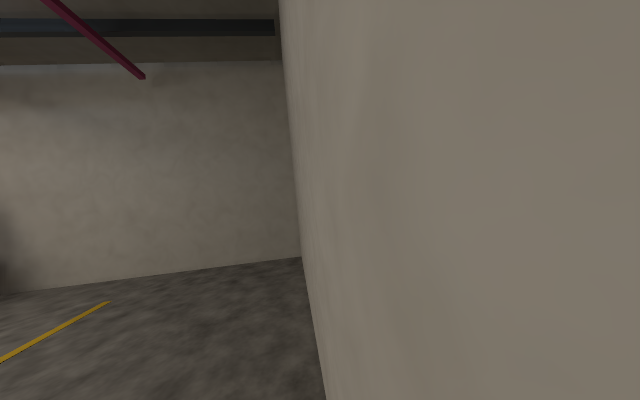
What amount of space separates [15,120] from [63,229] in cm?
233.8

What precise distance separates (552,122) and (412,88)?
10.1 cm

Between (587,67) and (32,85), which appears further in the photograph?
(32,85)

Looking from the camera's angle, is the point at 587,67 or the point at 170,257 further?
the point at 170,257

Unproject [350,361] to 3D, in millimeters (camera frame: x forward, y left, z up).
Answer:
(507, -69, -365)

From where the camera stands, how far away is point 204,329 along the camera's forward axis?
241.0cm

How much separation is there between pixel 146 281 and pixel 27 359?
224.3 centimetres

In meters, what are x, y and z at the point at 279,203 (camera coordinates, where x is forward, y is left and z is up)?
(5.089, 0.919, -0.079)

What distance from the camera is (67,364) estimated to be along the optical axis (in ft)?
6.693

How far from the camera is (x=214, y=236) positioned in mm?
4911

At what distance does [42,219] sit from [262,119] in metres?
4.845

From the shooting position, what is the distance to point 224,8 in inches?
143.26

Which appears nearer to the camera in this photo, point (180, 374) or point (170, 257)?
point (180, 374)

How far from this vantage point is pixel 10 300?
400.3 centimetres

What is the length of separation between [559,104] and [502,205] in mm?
44

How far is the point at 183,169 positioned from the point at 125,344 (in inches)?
136.66

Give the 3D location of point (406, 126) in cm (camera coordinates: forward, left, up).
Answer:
(17.9, -6.9, 5.9)

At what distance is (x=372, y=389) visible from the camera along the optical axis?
350 mm

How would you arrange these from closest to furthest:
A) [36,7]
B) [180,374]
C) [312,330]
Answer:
[180,374], [312,330], [36,7]

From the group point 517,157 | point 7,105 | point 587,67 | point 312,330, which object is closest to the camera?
point 587,67

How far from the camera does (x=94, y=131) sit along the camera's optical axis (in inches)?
182.19

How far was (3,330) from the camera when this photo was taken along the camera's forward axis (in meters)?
2.847

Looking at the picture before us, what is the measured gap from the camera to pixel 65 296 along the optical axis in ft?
12.897
